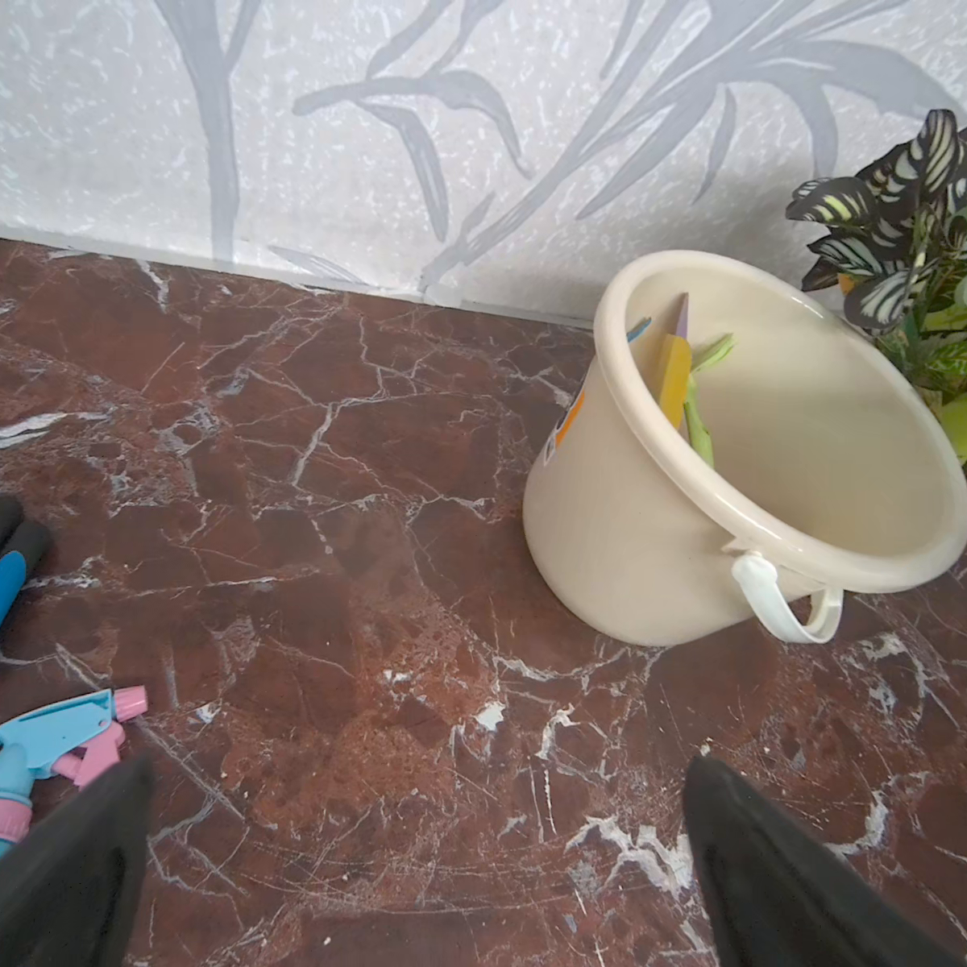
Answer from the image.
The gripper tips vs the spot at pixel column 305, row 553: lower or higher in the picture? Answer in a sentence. The gripper tips are lower in the picture.
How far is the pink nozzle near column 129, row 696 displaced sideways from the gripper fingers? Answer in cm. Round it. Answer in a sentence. The sideways correction needed to align the end effector with the pink nozzle near column 129, row 696 is 15 cm left.
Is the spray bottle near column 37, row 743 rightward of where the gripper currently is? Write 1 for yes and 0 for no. 0
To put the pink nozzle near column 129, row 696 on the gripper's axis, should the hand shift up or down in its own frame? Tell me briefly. The gripper should go down.
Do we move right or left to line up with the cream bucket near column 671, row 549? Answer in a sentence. From the hand's current position, the cream bucket near column 671, row 549 is to the right.
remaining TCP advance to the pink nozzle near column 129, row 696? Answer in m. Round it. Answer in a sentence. The along-axis distance from the fingertips to the pink nozzle near column 129, row 696 works out to 0.15 m.
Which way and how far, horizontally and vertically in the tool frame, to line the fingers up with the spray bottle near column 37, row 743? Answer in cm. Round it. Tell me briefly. It's 19 cm left and 14 cm down.
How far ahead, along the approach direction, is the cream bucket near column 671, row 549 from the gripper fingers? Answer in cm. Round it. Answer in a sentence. Looking down the gripper's axis, the fingertips are behind the cream bucket near column 671, row 549 by 18 cm.
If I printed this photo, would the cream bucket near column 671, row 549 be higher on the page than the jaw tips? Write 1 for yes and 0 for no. 1.
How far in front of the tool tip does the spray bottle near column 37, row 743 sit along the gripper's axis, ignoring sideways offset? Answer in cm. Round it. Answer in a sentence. Only counting the approach direction, the spray bottle near column 37, row 743 is forward of the fingertip plane by 12 cm.
